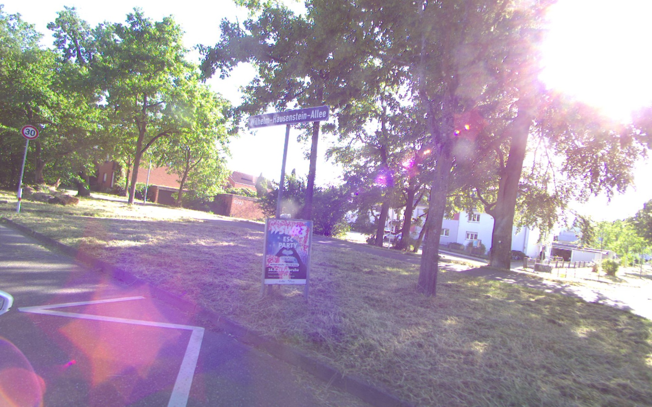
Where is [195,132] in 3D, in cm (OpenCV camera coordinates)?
(-752, -442, 1903)

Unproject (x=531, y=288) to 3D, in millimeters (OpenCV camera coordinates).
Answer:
(6328, 2253, 10366)

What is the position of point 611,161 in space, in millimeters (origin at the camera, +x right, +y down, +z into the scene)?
(11034, -1918, 13025)

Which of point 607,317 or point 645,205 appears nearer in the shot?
point 607,317

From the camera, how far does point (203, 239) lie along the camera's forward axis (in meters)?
10.3

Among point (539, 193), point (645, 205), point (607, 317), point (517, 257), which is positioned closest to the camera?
point (607, 317)

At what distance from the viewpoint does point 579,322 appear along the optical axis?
20.8 feet

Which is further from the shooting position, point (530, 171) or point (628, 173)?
point (530, 171)

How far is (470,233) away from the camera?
1972 inches

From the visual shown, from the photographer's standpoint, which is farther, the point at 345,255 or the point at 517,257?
the point at 517,257

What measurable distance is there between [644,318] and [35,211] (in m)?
19.2

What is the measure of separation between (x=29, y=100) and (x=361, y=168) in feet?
73.4

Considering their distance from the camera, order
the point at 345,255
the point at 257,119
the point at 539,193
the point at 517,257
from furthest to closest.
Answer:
the point at 517,257 > the point at 539,193 > the point at 345,255 > the point at 257,119

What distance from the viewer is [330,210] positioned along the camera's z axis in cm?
2563

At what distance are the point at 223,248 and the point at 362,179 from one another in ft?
64.4

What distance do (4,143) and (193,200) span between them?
13799 mm

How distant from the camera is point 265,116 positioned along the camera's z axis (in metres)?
4.73

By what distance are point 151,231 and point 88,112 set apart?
1463 cm

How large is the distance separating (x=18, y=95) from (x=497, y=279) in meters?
24.1

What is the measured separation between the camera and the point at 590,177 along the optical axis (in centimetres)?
1562

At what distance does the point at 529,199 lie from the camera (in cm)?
1840

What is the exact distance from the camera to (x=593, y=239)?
17.9 metres

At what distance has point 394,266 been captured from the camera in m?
10.2
